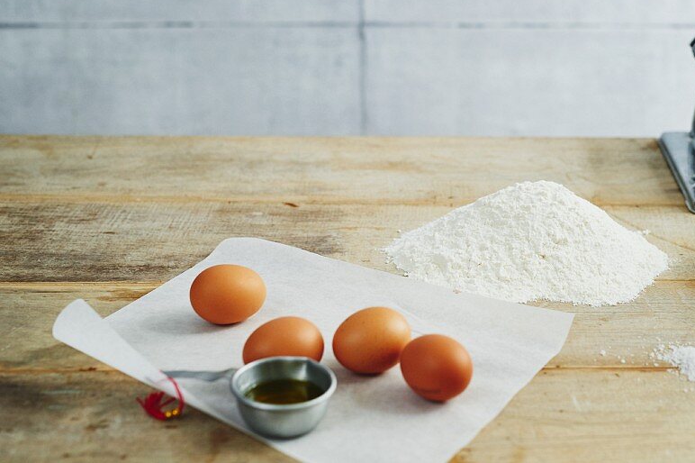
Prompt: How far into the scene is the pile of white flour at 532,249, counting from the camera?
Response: 105.3 cm or so.

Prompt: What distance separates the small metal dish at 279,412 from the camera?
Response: 81.7 cm.

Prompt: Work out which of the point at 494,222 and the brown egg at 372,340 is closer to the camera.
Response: The closer one is the brown egg at 372,340.

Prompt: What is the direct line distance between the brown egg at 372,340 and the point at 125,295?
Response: Roughly 22.6 cm in a straight line.

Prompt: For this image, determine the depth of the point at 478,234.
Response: 106.8 cm.

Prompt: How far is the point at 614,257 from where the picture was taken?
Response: About 104.9 cm.

